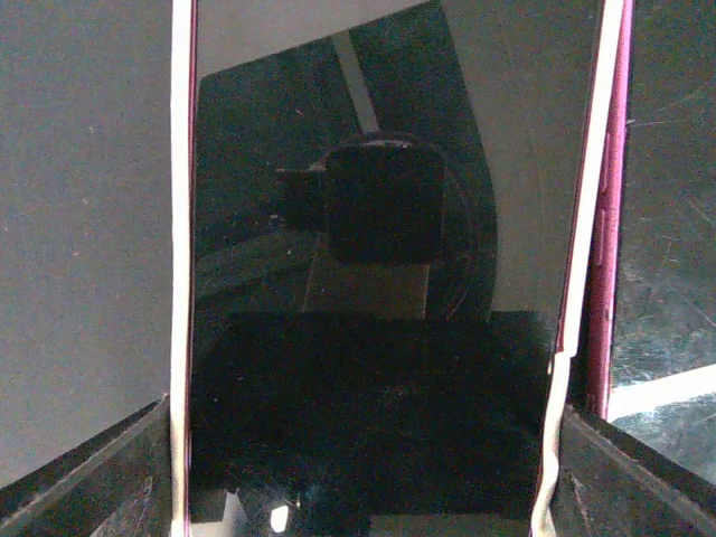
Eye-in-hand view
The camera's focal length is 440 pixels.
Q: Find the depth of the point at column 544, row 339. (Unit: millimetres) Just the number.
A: 87
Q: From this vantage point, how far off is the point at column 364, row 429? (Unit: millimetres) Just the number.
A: 91
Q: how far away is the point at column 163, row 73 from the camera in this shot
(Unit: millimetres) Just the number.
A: 86
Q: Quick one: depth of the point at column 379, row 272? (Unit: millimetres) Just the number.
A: 86
